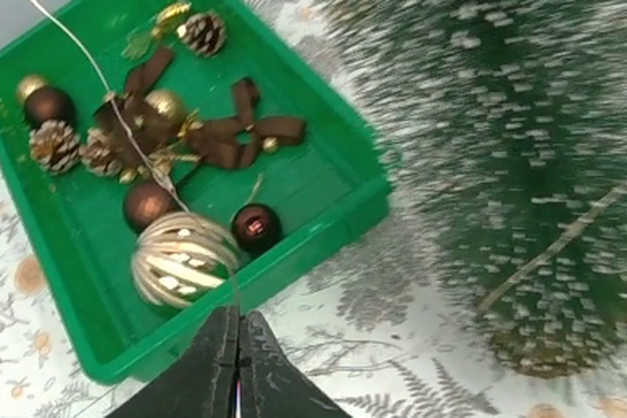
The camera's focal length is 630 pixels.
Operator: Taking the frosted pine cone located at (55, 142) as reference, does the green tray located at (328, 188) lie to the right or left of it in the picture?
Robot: right
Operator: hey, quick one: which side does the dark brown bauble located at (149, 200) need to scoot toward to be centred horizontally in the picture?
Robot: right
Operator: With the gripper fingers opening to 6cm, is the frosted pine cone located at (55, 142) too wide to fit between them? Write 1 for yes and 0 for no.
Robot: 0
